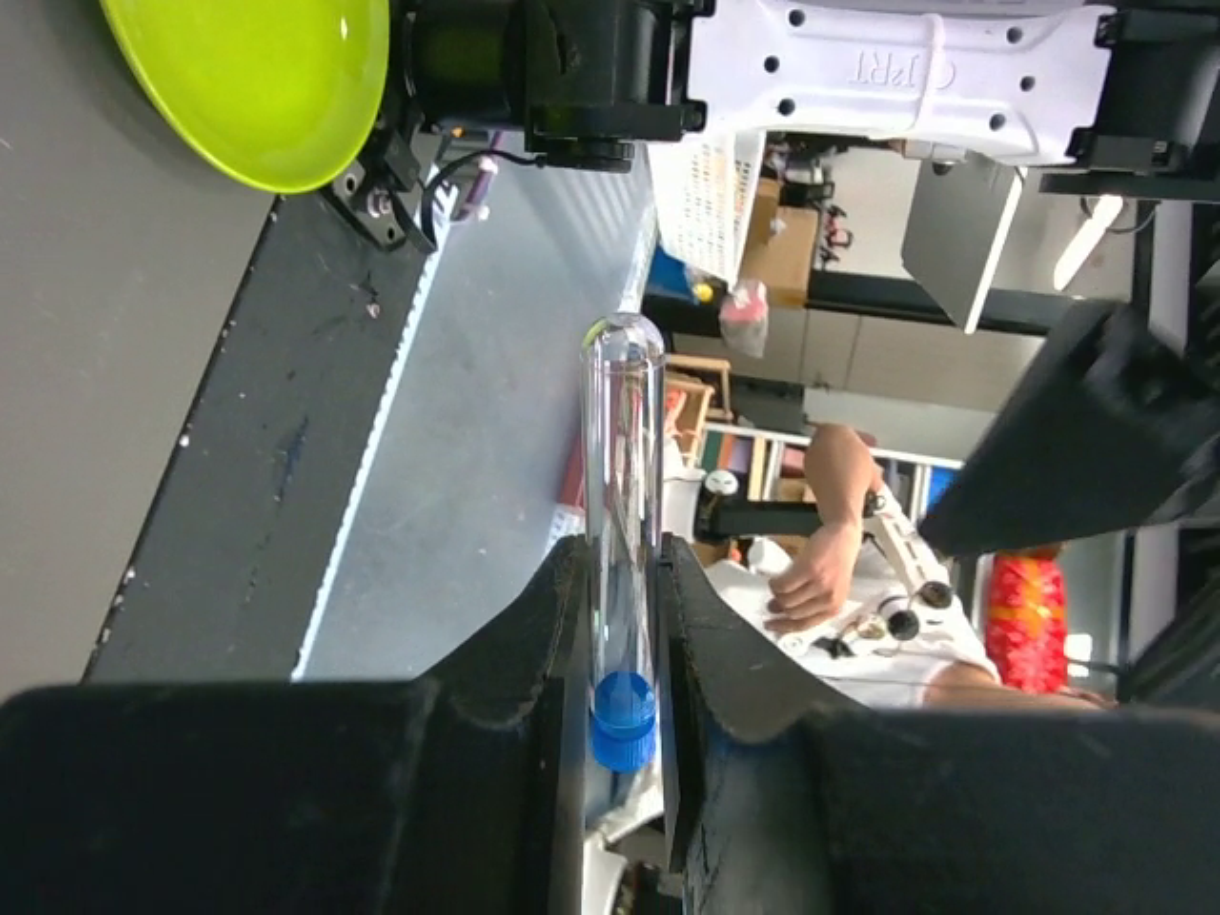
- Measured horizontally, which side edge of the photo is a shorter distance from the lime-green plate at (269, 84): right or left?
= left
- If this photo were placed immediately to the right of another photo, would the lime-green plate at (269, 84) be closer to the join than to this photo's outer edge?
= yes
